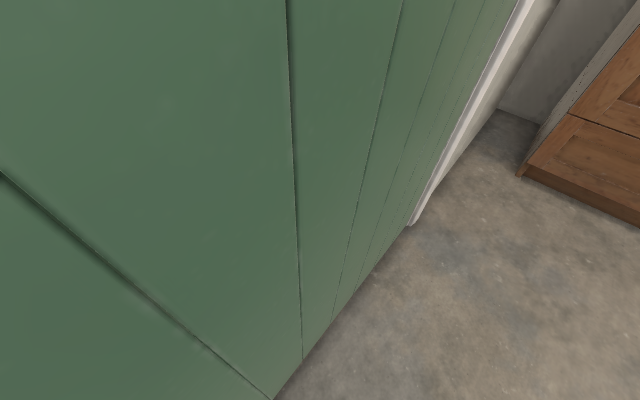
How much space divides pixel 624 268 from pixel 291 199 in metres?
1.132

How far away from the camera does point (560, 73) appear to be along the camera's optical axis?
1.126 metres

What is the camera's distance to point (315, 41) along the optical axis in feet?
0.406

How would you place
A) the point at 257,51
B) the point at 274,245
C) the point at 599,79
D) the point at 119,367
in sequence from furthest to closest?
the point at 599,79 > the point at 274,245 > the point at 119,367 > the point at 257,51

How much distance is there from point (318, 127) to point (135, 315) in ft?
0.427

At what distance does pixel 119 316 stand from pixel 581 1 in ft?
4.973

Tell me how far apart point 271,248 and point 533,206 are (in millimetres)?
1081

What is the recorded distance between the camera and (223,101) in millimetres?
102

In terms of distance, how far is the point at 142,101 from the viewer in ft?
0.264

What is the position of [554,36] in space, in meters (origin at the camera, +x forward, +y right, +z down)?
(1.075, 0.901, -0.628)

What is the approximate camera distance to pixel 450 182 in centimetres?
101.7

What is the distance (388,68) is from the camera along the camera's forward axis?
7.79 inches

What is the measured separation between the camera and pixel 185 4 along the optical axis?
0.076 metres

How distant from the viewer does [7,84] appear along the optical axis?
58 mm

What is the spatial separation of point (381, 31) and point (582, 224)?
1.134 metres

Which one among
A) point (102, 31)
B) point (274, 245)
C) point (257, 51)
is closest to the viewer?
point (102, 31)

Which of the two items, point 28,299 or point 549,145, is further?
point 549,145

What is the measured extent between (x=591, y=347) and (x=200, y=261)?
0.958 metres

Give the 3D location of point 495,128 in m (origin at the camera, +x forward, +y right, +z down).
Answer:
(1.240, 0.778, -0.317)

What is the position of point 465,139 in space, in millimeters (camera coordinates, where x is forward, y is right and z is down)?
(924, 481, -200)

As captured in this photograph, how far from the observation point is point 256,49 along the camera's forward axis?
0.334 feet

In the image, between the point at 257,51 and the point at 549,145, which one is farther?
the point at 549,145

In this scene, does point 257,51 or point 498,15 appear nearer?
point 257,51
